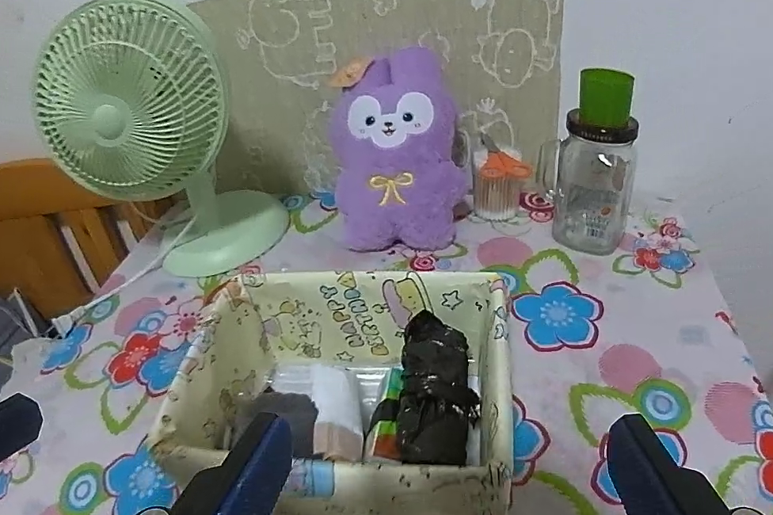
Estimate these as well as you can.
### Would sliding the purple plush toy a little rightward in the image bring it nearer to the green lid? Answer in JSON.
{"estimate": "yes"}

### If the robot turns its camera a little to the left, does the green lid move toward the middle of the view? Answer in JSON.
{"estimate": "no"}

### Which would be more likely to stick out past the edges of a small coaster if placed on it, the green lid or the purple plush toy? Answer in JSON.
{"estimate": "the purple plush toy"}

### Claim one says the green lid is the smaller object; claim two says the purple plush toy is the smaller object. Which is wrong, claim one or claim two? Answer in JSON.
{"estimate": "claim two"}

